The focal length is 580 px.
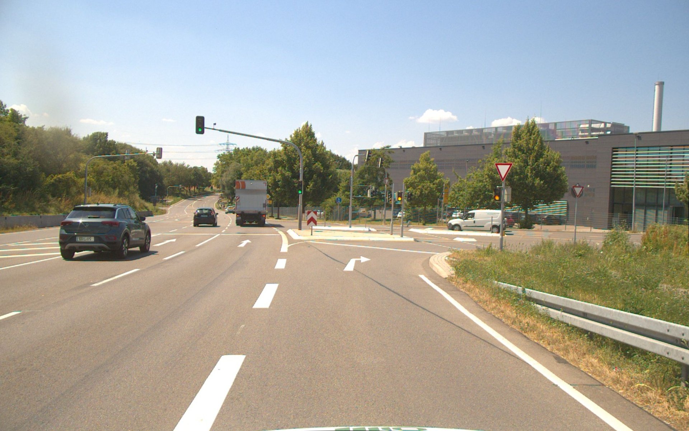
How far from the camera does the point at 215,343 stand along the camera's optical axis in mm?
6547

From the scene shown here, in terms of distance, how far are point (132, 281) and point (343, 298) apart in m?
4.95

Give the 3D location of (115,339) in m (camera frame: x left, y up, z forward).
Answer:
(2.73, -1.41, 6.72)

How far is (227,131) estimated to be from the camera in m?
36.5

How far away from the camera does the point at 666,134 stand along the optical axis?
2693 inches

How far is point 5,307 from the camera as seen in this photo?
28.8 ft

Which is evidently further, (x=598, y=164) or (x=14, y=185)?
(x=598, y=164)

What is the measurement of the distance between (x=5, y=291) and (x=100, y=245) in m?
5.49

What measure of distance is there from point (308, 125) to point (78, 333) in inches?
2583

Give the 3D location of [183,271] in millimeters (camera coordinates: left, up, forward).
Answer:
(3995, -1361, 13908)

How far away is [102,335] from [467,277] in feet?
25.5

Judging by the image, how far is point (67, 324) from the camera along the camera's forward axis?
7.51 metres

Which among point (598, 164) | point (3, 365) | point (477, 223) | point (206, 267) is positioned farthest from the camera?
point (598, 164)

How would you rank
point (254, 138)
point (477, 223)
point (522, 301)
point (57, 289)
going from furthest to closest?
point (477, 223), point (254, 138), point (57, 289), point (522, 301)

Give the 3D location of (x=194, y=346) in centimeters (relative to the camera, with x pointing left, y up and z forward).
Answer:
(175, -143, 649)

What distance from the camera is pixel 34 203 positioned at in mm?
43616

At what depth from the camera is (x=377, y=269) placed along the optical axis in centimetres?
1512

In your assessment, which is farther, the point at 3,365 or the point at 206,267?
the point at 206,267

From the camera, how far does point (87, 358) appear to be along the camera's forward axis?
584 centimetres

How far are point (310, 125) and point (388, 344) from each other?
66.4 metres

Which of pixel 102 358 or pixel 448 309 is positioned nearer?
pixel 102 358

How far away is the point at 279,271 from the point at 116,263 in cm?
489

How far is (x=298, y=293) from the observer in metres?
10.4
